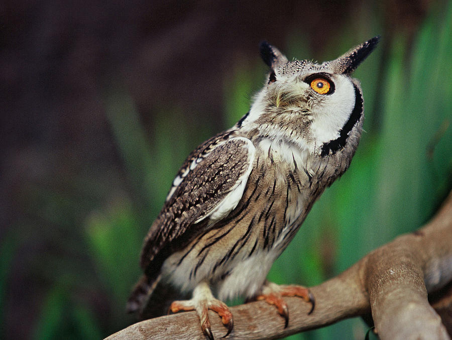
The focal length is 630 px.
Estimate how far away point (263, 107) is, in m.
0.379
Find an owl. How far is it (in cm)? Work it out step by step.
Pixel: (253, 190)
Endpoints: (157, 315), (376, 36)
Span in the image = √((376 - 157)² + (315 - 36)²) = 355 px
Actual span ≈ 22.0 cm
Depth = focal length · actual span / span in the image = 630 · 22.0 / 355 = 39.0 cm
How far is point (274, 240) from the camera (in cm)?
41.2
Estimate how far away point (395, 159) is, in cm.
54.2
